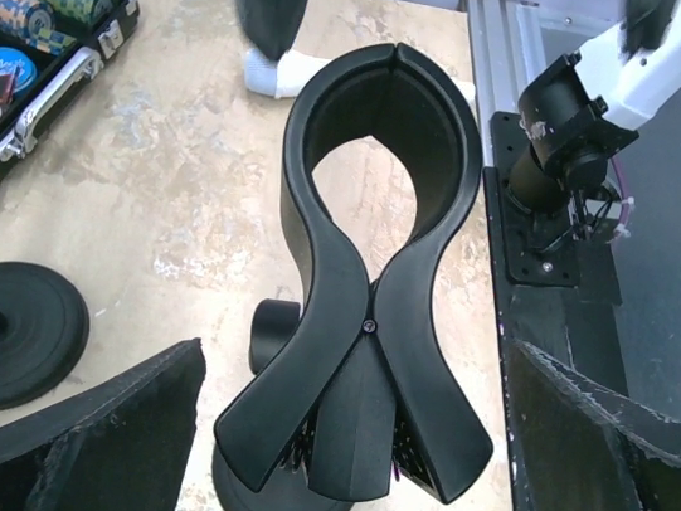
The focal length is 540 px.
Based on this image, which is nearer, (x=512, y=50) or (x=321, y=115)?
(x=321, y=115)

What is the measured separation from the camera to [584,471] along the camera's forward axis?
9.0cm

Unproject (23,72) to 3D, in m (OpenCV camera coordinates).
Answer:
(-0.278, -0.161, 0.499)

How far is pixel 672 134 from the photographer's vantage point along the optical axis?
1.963ft

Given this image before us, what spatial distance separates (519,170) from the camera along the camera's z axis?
493 mm

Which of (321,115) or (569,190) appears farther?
(569,190)

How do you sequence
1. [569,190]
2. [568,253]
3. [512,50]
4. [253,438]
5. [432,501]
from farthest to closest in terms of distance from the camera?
[512,50] → [568,253] → [569,190] → [432,501] → [253,438]

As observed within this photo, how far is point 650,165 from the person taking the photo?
0.571 m

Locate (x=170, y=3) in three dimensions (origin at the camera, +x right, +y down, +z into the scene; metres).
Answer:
(-0.178, -0.267, 0.590)

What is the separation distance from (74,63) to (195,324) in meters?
0.234

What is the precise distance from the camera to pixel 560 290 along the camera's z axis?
48.4 cm

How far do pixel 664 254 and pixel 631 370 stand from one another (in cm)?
13.9

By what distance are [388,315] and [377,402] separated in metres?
0.017

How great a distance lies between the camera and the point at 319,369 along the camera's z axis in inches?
3.97

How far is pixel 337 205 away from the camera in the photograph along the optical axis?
19.78 inches

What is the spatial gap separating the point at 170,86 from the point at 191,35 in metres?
0.072

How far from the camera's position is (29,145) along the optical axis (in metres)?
0.450

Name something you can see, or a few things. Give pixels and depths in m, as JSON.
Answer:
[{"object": "clip", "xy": [378, 209], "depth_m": 0.506}]
